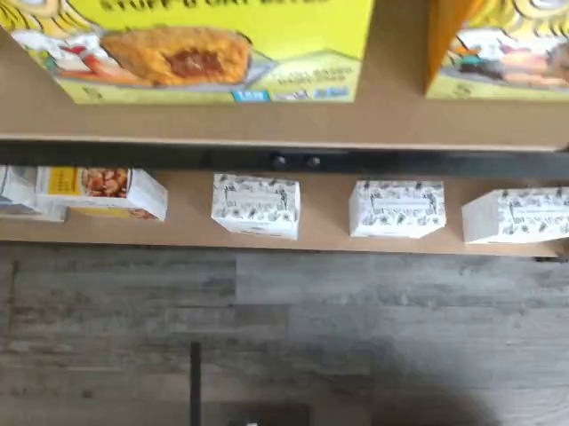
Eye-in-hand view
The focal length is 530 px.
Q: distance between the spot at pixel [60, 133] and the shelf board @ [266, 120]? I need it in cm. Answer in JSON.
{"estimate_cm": 11.4}
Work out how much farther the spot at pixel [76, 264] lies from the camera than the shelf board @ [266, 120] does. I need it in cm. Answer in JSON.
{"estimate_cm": 71.1}
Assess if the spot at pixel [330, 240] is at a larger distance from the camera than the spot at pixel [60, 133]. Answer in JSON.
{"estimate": true}
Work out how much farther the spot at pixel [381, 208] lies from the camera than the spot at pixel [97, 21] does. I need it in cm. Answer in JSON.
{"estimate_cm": 53.2}
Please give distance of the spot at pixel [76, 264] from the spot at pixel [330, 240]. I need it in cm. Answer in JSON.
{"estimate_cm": 47.6}
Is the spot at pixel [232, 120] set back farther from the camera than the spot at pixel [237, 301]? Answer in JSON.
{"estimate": false}
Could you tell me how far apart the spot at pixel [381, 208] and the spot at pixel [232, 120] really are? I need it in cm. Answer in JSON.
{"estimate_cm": 48.1}
